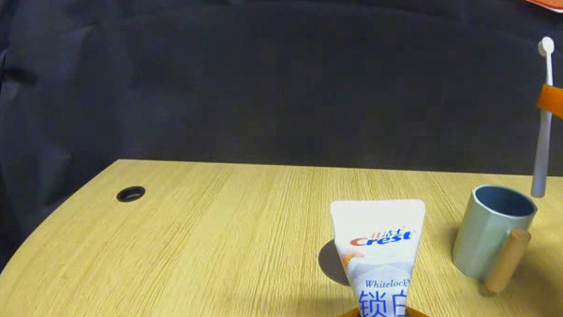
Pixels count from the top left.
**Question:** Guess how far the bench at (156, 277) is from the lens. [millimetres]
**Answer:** It's 342 mm away.

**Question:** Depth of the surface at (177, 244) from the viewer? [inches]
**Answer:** Close to 15.9 in.

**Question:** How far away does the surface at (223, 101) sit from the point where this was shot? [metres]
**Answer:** The surface at (223, 101) sits about 0.485 m away.

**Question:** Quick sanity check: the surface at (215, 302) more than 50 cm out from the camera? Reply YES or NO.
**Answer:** NO.

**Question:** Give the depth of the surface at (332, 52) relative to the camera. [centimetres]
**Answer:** Looks like 40.6 cm.

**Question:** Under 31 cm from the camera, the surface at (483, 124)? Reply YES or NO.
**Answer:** NO.

